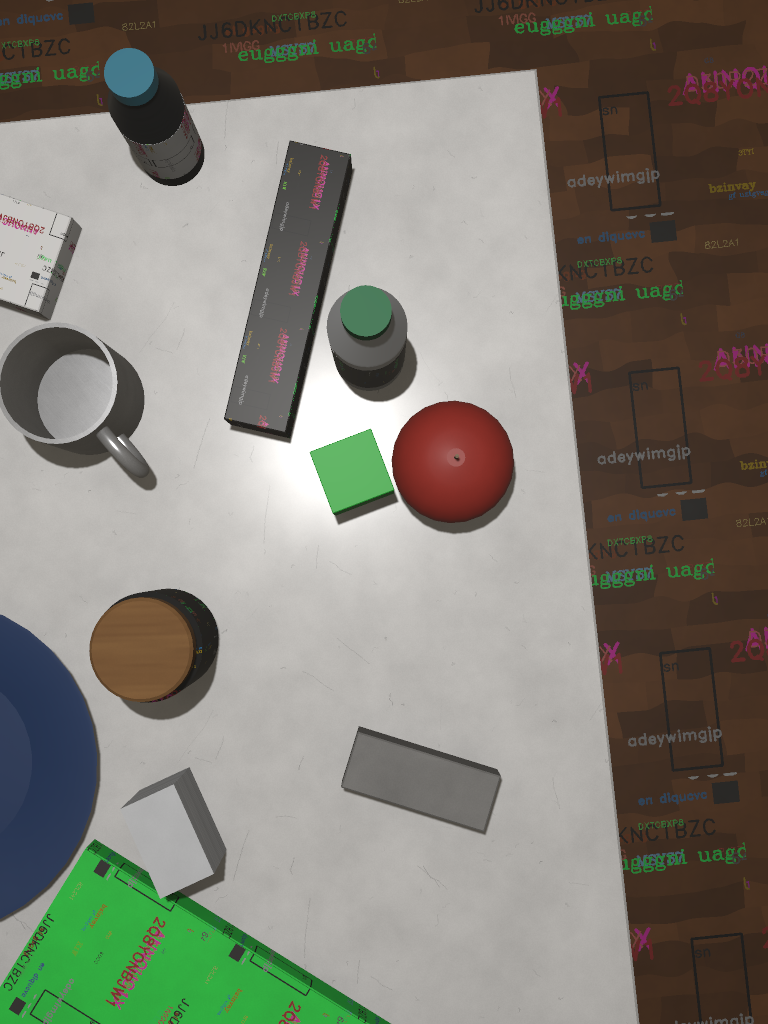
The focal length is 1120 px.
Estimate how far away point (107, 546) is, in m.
0.794
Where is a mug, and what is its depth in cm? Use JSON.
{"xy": [73, 393], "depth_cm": 79.4}
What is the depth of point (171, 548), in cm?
79.4
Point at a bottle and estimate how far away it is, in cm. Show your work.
Position in the image: (367, 337)
Edges: (328, 338), (406, 338)
Size in pixels = 406 - 328 = 78 px
Actual size ≈ 4.8 cm
Depth = focal length × actual size / size in pixels = 1120 × 4.8 / 78 = 68.9 cm
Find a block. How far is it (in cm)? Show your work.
Position in the image: (421, 778)
Edges: (349, 756), (492, 801)
Size in pixels = √((492 - 349)² + (801 - 756)²) = 150 px
Actual size ≈ 10.2 cm
Depth = focal length × actual size / size in pixels = 1120 × 10.2 / 150 = 76.2 cm
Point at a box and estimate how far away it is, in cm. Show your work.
Position in the image: (289, 289)
Edges: (256, 430), (322, 148)
Size in pixels = √((322 - 256)² + (430 - 148)²) = 290 px
Actual size ≈ 19.9 cm
Depth = focal length × actual size / size in pixels = 1120 × 19.9 / 290 = 76.9 cm
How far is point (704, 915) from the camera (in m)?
1.455
